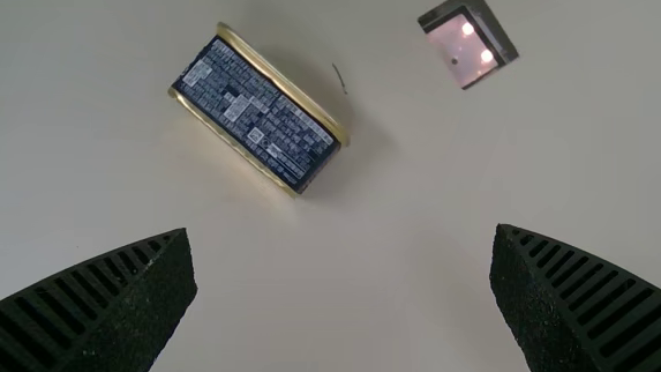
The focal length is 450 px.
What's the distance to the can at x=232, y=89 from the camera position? 0.253 metres
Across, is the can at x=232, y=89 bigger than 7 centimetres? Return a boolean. False
